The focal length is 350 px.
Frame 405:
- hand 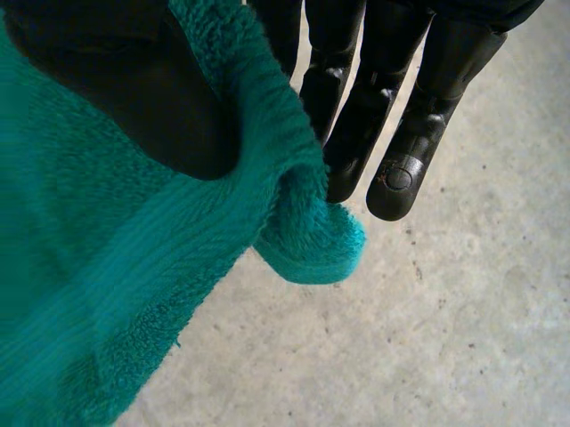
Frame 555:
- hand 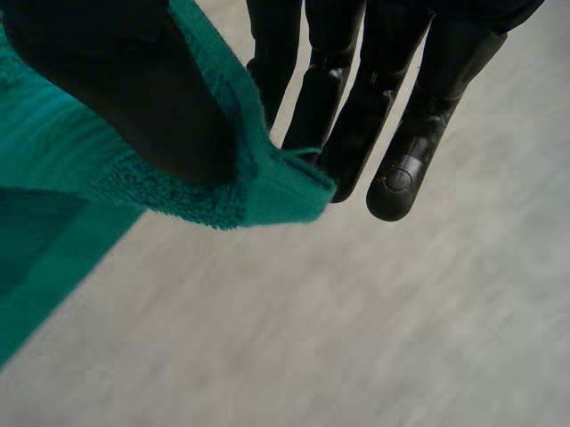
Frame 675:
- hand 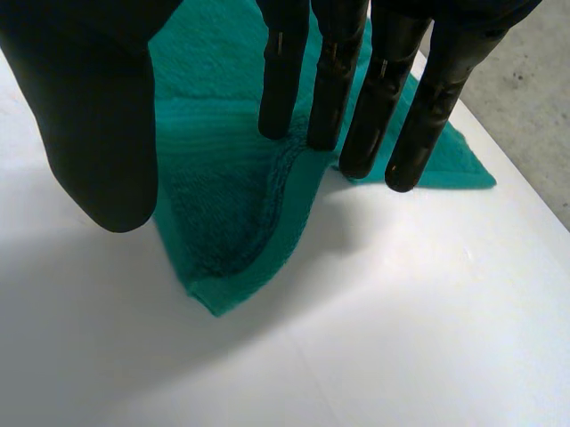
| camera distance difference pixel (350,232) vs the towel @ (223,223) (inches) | 2 |
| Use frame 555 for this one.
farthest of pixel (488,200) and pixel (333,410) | pixel (488,200) |
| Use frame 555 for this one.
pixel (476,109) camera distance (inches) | 27 |
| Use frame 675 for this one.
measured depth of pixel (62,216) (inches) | 4 |
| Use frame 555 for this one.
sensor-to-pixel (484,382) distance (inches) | 23 |
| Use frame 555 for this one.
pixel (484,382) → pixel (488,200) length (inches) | 13 |
